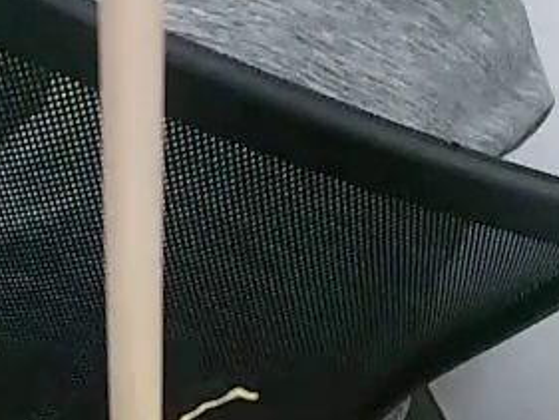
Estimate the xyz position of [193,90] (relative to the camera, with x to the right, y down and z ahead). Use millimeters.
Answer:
(-40, -55, 422)

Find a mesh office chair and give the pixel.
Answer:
(219, 251)

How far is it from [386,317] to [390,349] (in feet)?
0.136

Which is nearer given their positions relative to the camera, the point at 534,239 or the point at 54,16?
the point at 54,16

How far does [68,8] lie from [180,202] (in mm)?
129

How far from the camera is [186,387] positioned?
61.6cm

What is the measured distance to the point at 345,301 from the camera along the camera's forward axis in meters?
0.566

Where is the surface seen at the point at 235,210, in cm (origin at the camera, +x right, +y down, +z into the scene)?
(-2.4, 0.0, 49.3)

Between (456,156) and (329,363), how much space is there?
0.665 feet

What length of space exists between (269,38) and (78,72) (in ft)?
0.840

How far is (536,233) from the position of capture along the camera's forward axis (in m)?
0.520

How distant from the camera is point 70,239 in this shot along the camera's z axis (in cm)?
50.9

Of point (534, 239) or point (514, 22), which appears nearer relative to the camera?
point (534, 239)

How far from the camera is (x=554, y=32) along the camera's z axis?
1380 millimetres

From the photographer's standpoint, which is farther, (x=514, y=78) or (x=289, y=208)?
(x=514, y=78)

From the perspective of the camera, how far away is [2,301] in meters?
0.543

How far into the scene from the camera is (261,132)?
441 mm

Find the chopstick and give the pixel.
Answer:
(130, 128)

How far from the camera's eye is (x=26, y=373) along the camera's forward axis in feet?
1.923
